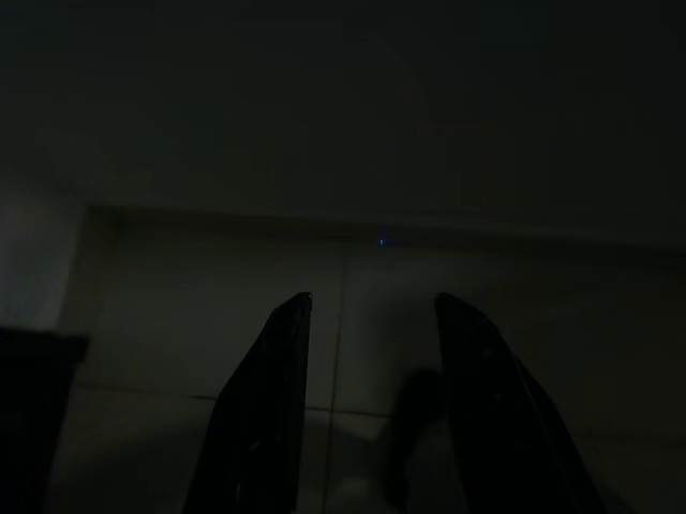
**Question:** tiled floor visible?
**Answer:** yes

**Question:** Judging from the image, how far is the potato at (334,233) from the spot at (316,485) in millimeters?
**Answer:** This photo doesn't show any potato.

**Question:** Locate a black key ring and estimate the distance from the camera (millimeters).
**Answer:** I can't see the black key ring here.

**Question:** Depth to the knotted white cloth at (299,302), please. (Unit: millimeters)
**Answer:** I can't spot any knotted white cloth.

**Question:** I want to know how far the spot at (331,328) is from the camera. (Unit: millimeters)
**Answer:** 641 millimetres

